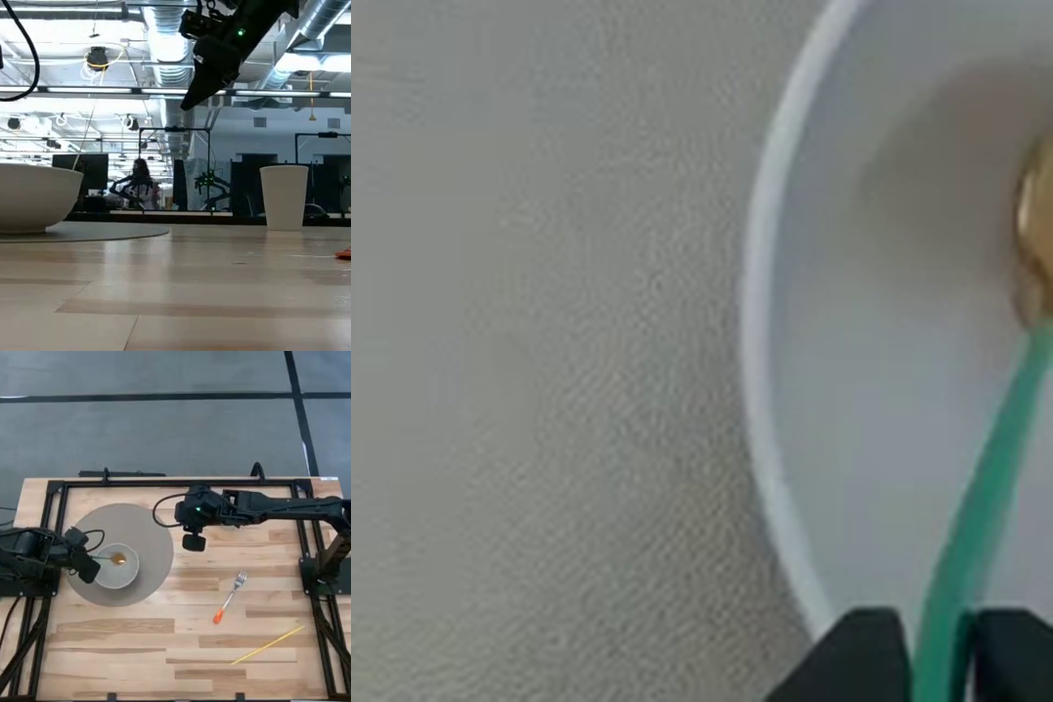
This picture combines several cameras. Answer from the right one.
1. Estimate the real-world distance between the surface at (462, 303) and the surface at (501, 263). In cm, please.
It's about 0.9 centimeters.
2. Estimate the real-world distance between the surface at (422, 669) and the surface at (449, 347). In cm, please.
It's about 5.0 centimeters.
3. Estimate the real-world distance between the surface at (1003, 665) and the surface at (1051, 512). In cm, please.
It's about 13.6 centimeters.
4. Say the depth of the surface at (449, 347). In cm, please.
About 22.5 centimeters from the camera.
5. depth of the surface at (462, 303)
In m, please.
The surface at (462, 303) sits about 0.227 meters away.
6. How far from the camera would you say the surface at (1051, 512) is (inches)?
8.8 inches, roughly.
